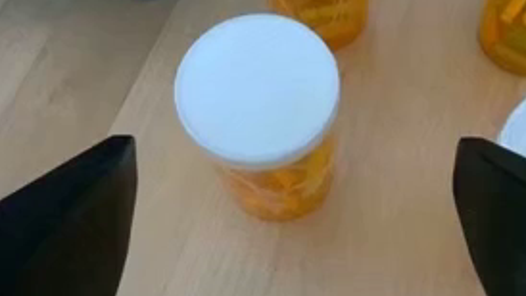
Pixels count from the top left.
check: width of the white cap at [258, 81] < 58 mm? yes
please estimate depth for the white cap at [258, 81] 169 mm
